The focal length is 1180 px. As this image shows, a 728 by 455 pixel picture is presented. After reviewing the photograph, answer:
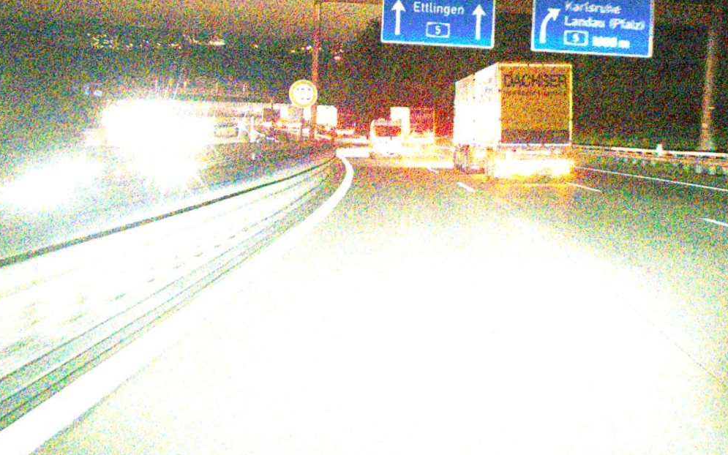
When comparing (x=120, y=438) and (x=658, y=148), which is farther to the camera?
(x=658, y=148)

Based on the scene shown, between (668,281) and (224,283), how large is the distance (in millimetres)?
4807

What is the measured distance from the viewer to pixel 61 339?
30.7ft

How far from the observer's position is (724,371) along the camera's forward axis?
7786 millimetres

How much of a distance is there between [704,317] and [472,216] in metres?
13.5

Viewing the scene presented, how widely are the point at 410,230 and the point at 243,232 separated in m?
2.79

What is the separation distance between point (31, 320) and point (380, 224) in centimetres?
1202

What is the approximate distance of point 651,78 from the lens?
7303 centimetres

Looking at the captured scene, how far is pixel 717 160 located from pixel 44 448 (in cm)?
4539

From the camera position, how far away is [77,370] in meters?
8.24

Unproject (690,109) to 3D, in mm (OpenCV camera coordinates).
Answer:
(18331, -6282, 64972)

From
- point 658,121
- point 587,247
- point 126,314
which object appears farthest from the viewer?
point 658,121

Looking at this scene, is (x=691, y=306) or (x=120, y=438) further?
(x=691, y=306)

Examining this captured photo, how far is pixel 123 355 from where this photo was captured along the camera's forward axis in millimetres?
8724

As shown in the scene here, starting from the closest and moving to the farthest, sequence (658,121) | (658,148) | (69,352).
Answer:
(69,352), (658,148), (658,121)

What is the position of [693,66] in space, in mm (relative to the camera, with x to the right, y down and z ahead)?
(19842, -9241, 69425)

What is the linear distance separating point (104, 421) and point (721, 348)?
4457 millimetres

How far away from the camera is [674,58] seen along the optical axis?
72505 millimetres

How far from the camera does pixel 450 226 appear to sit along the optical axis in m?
20.7

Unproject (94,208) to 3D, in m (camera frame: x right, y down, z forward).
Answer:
(-2.16, -0.15, 9.74)

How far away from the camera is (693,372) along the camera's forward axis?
781 centimetres

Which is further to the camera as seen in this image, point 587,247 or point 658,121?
point 658,121

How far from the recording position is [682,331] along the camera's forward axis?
9362 mm
